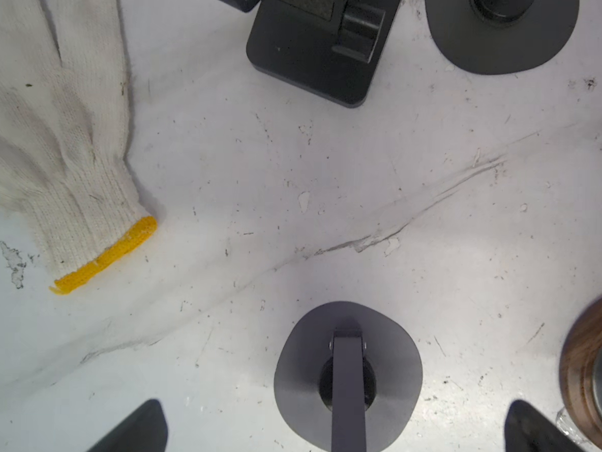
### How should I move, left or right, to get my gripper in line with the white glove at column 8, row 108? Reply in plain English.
Relative to my fingers, the white glove at column 8, row 108 is on my left.

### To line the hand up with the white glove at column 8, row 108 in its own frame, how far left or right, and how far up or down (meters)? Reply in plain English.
To center the white glove at column 8, row 108 on the tool axis, the gripper moves 0.185 m left and 0.057 m up.

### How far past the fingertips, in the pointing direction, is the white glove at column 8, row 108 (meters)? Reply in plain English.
The along-axis distance from the fingertips to the white glove at column 8, row 108 works out to 0.136 m.

